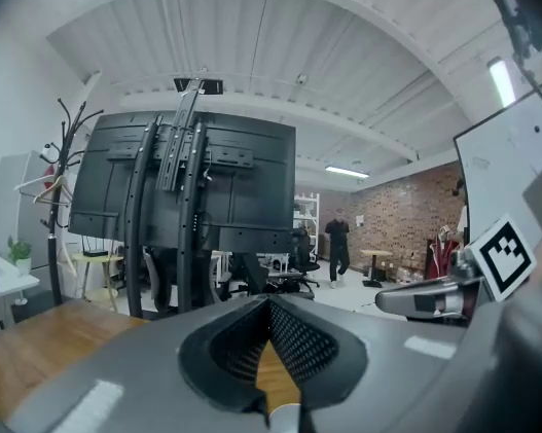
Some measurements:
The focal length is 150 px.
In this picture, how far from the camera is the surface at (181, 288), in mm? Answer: 429 millimeters.
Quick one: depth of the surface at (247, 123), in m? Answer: 0.690 meters.
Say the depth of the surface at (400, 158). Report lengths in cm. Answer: 287.9 centimeters.
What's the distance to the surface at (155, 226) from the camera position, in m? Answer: 0.510 meters.
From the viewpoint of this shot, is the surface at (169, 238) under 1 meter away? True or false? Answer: True.
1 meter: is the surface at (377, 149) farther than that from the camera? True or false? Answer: True.
